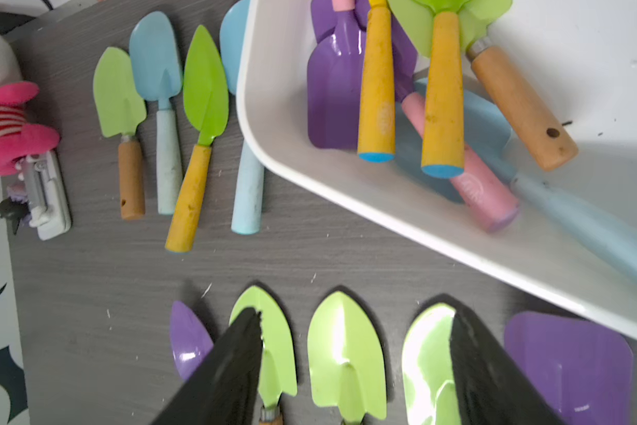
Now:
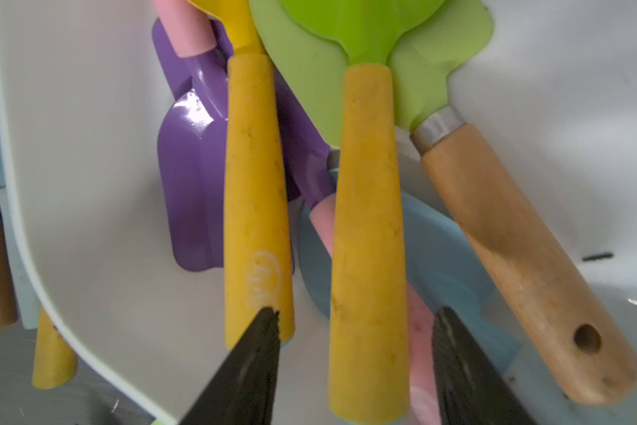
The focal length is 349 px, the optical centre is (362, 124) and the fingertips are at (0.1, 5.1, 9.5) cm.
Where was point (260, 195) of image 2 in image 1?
[385, 75]
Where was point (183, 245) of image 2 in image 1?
[313, 129]
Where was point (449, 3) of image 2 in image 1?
out of view
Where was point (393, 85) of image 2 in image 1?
[458, 25]
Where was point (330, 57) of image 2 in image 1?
[423, 13]
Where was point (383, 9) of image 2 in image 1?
out of view
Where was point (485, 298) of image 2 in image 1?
[501, 148]
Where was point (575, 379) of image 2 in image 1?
[546, 155]
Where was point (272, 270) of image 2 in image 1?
[389, 113]
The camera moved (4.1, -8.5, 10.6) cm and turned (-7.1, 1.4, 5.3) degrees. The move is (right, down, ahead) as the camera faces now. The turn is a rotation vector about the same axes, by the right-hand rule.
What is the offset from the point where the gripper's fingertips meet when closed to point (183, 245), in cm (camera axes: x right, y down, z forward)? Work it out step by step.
In image 1: (313, 129)
Lens distortion: small
With the camera's turn undone = (313, 129) rotated by (7.1, -1.4, -5.3) degrees = (303, 91)
Shift in y = 91 - 245 = -154 px
Pixels from centre = 91 - 124 = -33 px
Depth = (focal length × move down - pixels from centre × move ahead) / shift = (349 × (-8.5) - (-33) × 10.6) / (-154) = (-2966.5 - (-349.8)) / (-154) = -2616.7 / (-154) = 17.0 cm
Right of the camera ≈ -8.7 cm
Down from the camera ≈ 5.5 cm
From the fingertips = (right, down, depth) - fingertips = (-8.7, 5.5, 17.0) - (0.1, 5.1, 9.5) = (-8.8, 0.4, 7.5) cm
Between the fingers? no
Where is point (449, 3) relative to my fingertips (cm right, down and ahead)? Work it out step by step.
In image 1: out of view, so can't triangulate
Depth ≈ 11.7 cm
Right of the camera ≈ 2.9 cm
Down from the camera ≈ -3.8 cm
From the fingertips = (right, down, depth) - fingertips = (2.9, -3.8, 11.7) - (0.1, 5.1, 9.5) = (2.8, -8.9, 2.2) cm
Between the fingers? no
